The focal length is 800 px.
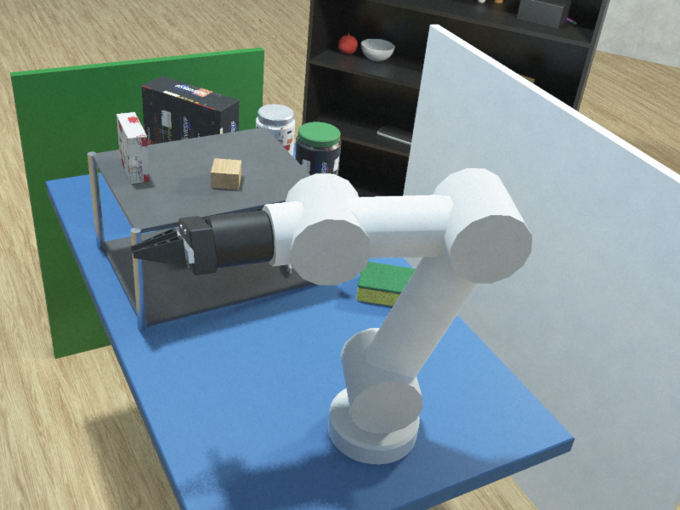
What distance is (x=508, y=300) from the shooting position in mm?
1735

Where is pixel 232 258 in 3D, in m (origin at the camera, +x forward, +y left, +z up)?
(0.891, 0.120, -0.004)

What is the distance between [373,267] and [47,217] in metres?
0.863

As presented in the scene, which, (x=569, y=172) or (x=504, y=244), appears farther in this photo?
(x=569, y=172)

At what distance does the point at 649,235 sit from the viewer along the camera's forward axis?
134.8 cm

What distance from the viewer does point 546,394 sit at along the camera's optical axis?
66.38 inches

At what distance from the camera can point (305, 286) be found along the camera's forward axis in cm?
134.8

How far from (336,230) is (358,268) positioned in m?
0.060

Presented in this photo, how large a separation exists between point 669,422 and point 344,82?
5.846 ft

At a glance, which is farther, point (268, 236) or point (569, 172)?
point (569, 172)

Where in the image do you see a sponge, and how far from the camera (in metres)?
[382, 283], 1.318 metres

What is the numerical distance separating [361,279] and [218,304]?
239 millimetres

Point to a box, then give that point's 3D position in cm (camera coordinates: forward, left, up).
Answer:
(133,148), at (118.9, 30.8, 15.9)

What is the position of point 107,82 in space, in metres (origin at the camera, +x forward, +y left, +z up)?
(1.707, 0.497, 0.368)

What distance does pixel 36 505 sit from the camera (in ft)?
5.538

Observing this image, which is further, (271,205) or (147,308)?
(147,308)

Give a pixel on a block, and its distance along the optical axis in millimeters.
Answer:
[226, 173], 1221 millimeters

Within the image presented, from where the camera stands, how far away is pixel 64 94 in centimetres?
167.7

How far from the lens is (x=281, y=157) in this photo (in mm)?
1334

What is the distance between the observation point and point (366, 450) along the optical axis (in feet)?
3.383
